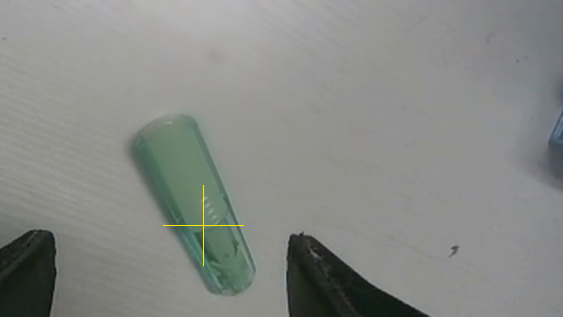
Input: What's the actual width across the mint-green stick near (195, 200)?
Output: 1.1in
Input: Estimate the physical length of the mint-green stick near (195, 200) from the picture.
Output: 3.4in
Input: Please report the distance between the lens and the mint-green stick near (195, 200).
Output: 10.5in
